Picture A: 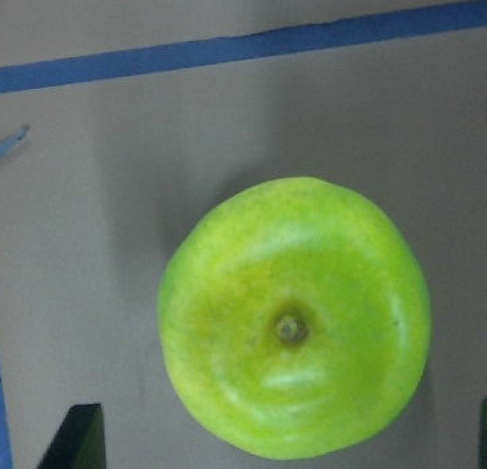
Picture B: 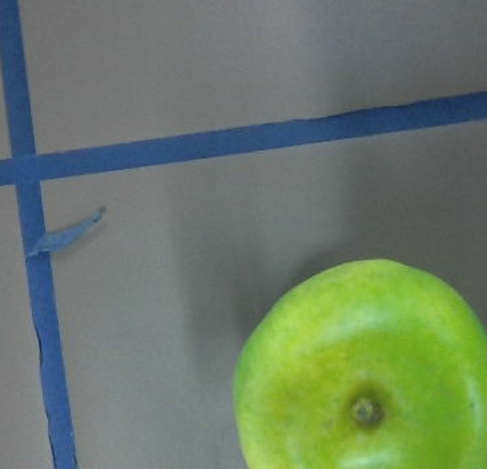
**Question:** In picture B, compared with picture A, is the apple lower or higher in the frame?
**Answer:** lower

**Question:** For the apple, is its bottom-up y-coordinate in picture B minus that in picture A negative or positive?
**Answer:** negative

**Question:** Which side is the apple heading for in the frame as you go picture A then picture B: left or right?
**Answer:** right

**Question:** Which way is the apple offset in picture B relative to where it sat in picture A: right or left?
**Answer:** right

